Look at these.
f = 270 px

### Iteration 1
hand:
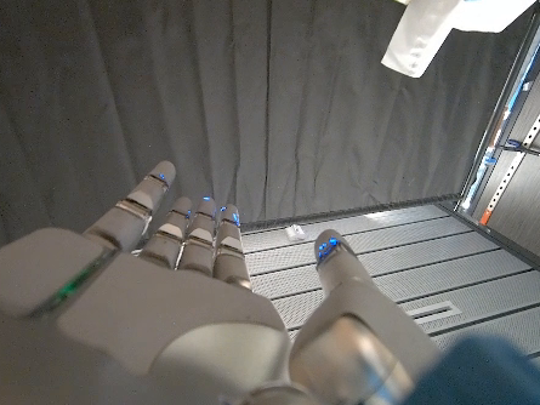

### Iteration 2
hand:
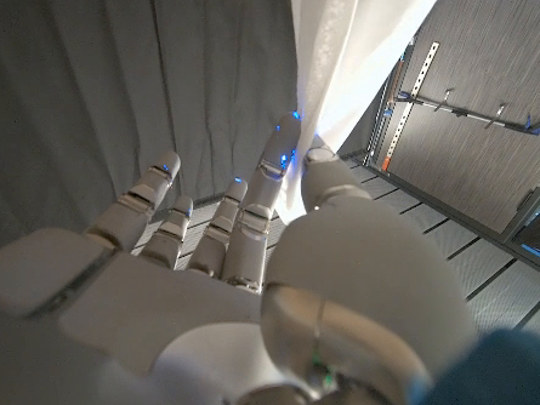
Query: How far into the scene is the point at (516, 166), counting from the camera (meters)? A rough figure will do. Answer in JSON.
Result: {"result_m": 1.8}
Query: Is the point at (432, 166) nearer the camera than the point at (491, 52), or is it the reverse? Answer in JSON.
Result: {"result": "point at (491, 52)"}
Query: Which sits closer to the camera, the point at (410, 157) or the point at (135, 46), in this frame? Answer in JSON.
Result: {"result": "point at (135, 46)"}
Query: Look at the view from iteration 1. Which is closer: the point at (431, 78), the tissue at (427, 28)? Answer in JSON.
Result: {"result": "tissue at (427, 28)"}
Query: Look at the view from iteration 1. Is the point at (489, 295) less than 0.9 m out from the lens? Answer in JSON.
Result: {"result": false}
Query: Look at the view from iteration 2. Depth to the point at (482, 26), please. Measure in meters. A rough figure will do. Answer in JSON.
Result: {"result_m": 1.7}
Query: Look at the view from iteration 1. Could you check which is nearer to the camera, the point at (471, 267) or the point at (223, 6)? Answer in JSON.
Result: {"result": "point at (223, 6)"}
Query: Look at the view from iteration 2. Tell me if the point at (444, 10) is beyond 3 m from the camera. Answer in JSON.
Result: {"result": false}
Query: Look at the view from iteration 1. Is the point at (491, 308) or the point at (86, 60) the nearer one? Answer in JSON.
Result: {"result": "point at (86, 60)"}
